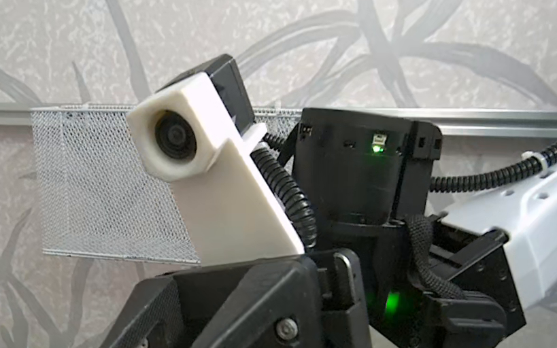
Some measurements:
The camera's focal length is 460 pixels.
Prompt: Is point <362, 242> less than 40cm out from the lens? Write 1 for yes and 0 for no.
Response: 1

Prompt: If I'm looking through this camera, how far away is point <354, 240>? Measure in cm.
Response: 25.1cm.

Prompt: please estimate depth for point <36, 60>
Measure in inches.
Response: 25.6in.

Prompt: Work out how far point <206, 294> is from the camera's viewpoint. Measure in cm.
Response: 19.1cm.

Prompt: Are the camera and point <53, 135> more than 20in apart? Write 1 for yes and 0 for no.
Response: 1

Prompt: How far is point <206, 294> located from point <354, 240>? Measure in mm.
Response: 92mm.

